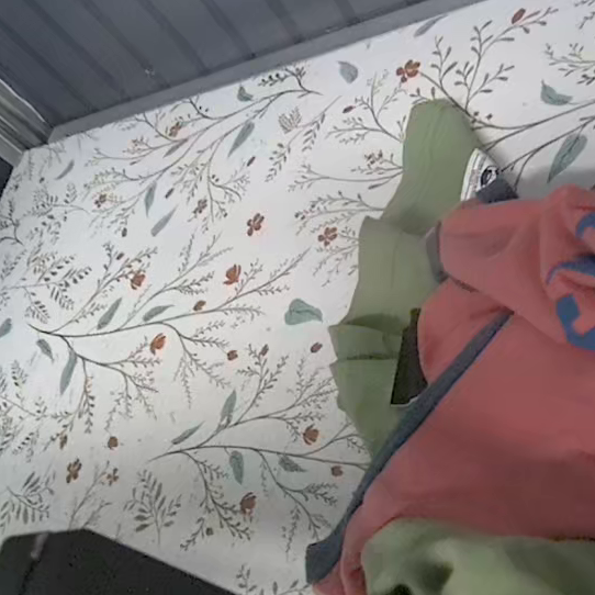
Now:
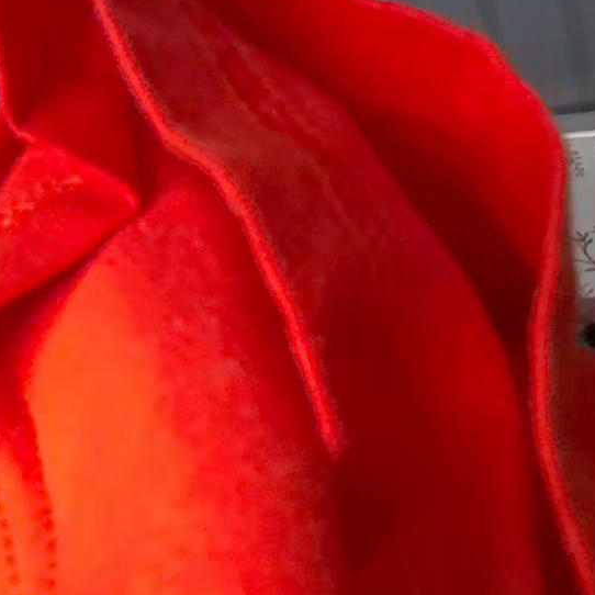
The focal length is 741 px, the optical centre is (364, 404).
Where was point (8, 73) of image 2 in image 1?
moved
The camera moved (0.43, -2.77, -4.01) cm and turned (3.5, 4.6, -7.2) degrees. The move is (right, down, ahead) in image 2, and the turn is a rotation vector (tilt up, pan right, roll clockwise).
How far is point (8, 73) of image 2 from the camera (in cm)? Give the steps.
In image 1: it moved, so can't triangulate
Estimated depth ≈ 7.2 cm
